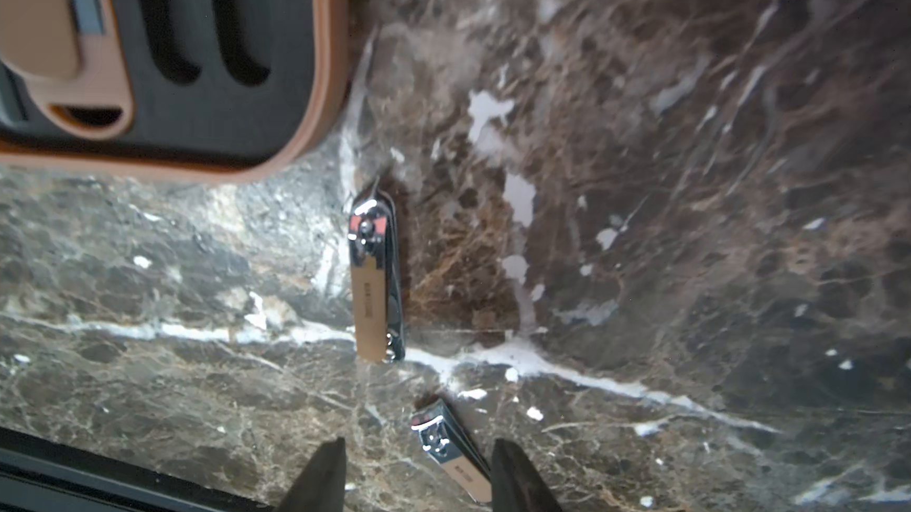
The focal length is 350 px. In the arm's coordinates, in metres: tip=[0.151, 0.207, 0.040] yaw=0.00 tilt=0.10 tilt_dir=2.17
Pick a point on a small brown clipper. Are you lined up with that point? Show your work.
Small brown clipper: pixel (454, 453)
Where the gripper would land: (424, 372)
Error right in the picture ≈ 0.012 m
Error up in the picture ≈ -0.027 m
Picture right, in the arm's axes = (cos(yaw), sin(yaw)) = (cos(0.00), sin(0.00)) = (1.000, 0.000)
Picture up, in the arm's axes = (-sin(yaw), cos(yaw)) = (0.000, 1.000)
Move = error right · picture right + error up · picture up = 0.012 · (1.000, 0.000) + (-0.027) · (0.000, 1.000) = (0.012, -0.027) m
Goal = tip + move = (0.151, 0.207) + (0.012, -0.027) = (0.163, 0.180) m
Distance to move = √(0.012² + (-0.027)²) = 0.030 m
Lined up (within 0.02 m)? 0.030 ≥ 0.02, so no
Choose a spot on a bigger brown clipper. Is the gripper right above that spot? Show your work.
Bigger brown clipper: pixel (375, 285)
Where the gripper would land: (424, 372)
Error right in the picture ≈ -0.015 m
Error up in the picture ≈ 0.037 m
Picture right, in the arm's axes = (cos(yaw), sin(yaw)) = (cos(0.00), sin(0.00)) = (1.000, 0.000)
Picture up, in the arm's axes = (-sin(yaw), cos(yaw)) = (0.000, 1.000)
Move = error right · picture right + error up · picture up = -0.015 · (1.000, 0.000) + 0.037 · (0.000, 1.000) = (-0.015, 0.037) m
Goal = tip + move = (0.151, 0.207) + (-0.015, 0.037) = (0.136, 0.244) m
Distance to move = √((-0.015)² + 0.037²) = 0.040 m
Lined up (within 0.02 m)? 0.040 ≥ 0.02, so no
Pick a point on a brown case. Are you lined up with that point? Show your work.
Brown case: pixel (320, 71)
Where the gripper would land: (424, 372)
Error right in the picture ≈ -0.022 m
Error up in the picture ≈ 0.089 m
Picture right, in the arm's axes = (cos(yaw), sin(yaw)) = (cos(0.00), sin(0.00)) = (1.000, 0.000)
Picture up, in the arm's axes = (-sin(yaw), cos(yaw)) = (0.000, 1.000)
Move = error right · picture right + error up · picture up = -0.022 · (1.000, 0.000) + 0.089 · (0.000, 1.000) = (-0.022, 0.089) m
Goal = tip + move = (0.151, 0.207) + (-0.022, 0.089) = (0.129, 0.296) m
Distance to move = √((-0.022)² + 0.089²) = 0.092 m
Lined up (within 0.02 m)? 0.092 ≥ 0.02, so no
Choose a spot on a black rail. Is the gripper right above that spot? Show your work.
Black rail: pixel (82, 470)
Where the gripper would land: (424, 372)
Error right in the picture ≈ -0.152 m
Error up in the picture ≈ -0.057 m
Picture right, in the arm's axes = (cos(yaw), sin(yaw)) = (cos(0.00), sin(0.00)) = (1.000, 0.000)
Picture up, in the arm's axes = (-sin(yaw), cos(yaw)) = (0.000, 1.000)
Move = error right · picture right + error up · picture up = -0.152 · (1.000, 0.000) + (-0.057) · (0.000, 1.000) = (-0.152, -0.057) m
Goal = tip + move = (0.151, 0.207) + (-0.152, -0.057) = (-0.001, 0.150) m
Distance to move = √((-0.152)² + (-0.057)²) = 0.162 m
Lined up (within 0.02 m)? 0.162 ≥ 0.02, so no
